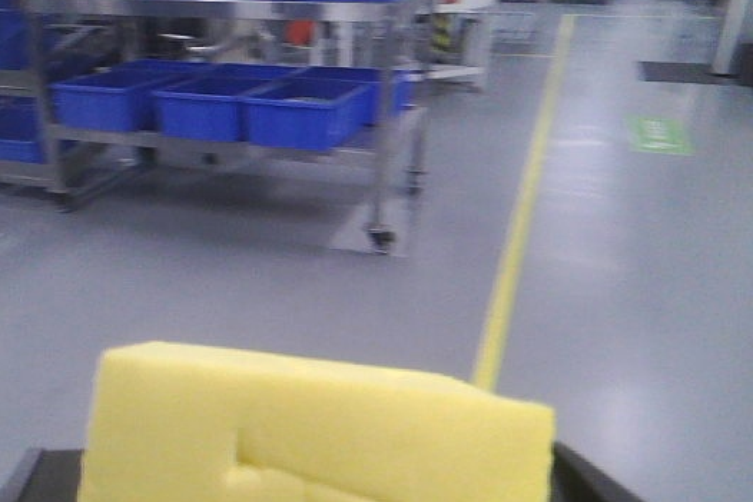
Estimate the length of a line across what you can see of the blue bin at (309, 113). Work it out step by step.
Physical span ≈ 41.3 cm
Edges: (247, 110), (361, 117)
Span in the image = √((361 − 247)² + (117 − 110)²) = 114 px
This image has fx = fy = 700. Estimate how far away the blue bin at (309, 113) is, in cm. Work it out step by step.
Depth = focal length × physical span / span in the image = 700 × 41.3 / 114 = 253.6 cm
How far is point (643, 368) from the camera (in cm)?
193.8
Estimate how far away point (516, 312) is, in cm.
222.5
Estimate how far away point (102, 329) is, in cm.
220.1
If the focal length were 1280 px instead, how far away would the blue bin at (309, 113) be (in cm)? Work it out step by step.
Depth = focal length × physical span / span in the image = 1280 × 41.3 / 114 = 463.7 cm
